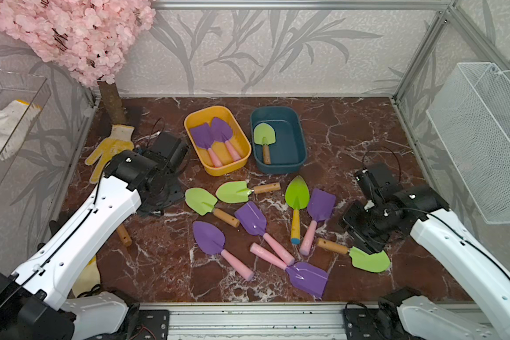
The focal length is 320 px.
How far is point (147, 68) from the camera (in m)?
1.17
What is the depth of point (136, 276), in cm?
82.8
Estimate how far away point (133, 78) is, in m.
1.21
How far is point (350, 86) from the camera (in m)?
1.25
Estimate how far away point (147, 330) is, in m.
0.74
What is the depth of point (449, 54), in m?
1.01
